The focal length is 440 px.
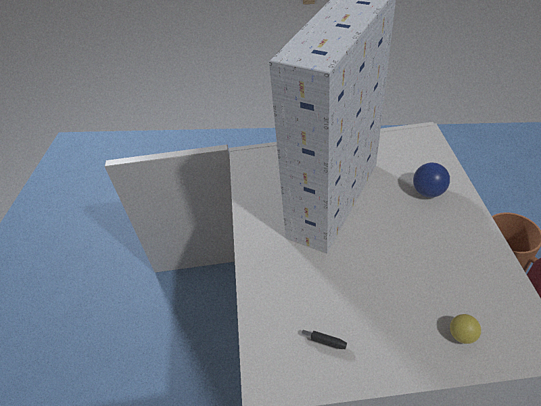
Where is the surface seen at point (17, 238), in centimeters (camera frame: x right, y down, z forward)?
(-53.5, 7.5, 94.0)

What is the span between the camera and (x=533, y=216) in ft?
2.84

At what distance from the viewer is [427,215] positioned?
535 mm

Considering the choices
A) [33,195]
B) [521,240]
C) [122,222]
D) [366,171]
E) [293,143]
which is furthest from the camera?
[33,195]

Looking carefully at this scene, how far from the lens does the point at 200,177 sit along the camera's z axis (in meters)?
0.69

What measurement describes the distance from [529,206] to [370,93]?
1.966 feet

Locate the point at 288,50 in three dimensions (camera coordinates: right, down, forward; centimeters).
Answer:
(1.5, -12.7, 37.0)

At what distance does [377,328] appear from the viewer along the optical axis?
440mm

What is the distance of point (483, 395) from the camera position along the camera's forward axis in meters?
0.42

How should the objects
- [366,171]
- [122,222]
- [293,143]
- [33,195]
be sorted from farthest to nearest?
[33,195], [122,222], [366,171], [293,143]

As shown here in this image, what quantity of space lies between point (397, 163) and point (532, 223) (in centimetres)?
29.1

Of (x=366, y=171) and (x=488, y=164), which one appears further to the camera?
(x=488, y=164)

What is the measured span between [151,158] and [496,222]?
57.4cm

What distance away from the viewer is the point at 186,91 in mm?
2837

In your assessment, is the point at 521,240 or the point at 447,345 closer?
the point at 447,345

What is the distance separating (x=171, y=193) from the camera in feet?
2.30

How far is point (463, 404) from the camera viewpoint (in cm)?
43.2

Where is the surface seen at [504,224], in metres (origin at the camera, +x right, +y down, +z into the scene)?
(0.398, 0.036, 0.755)

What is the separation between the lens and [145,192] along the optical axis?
69.5 centimetres

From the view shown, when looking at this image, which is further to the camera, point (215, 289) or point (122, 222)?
point (122, 222)

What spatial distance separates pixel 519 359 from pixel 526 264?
35.2 centimetres

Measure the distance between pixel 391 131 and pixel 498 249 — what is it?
0.23 metres

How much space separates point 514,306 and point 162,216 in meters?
0.52
